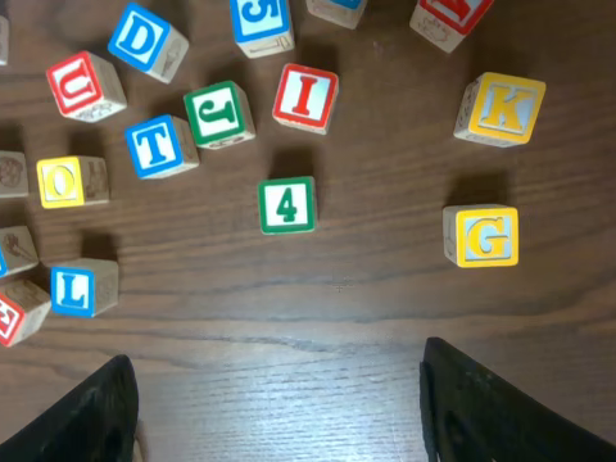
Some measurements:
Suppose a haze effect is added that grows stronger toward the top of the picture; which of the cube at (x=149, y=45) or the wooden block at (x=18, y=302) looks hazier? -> The cube
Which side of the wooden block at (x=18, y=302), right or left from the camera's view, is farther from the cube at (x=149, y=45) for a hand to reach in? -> Left
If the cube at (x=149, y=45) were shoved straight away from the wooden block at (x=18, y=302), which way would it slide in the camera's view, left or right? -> Right
